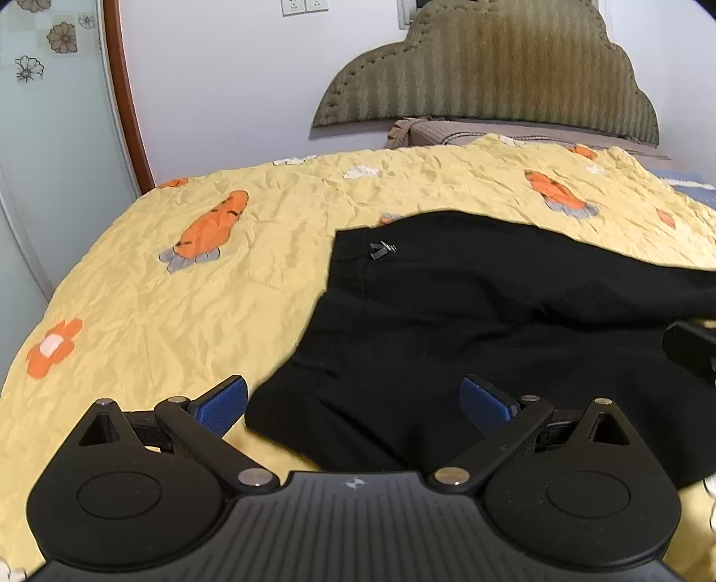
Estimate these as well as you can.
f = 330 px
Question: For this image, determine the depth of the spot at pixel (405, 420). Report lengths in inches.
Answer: 7.8 in

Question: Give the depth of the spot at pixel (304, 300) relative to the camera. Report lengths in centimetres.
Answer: 32.4 cm

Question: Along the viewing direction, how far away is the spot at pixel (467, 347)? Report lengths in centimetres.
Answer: 25.8 cm

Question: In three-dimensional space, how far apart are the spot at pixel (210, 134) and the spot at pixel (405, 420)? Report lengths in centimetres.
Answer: 136.8 cm

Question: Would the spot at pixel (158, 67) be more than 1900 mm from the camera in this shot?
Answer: No

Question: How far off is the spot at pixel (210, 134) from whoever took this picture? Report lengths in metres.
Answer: 1.162 m

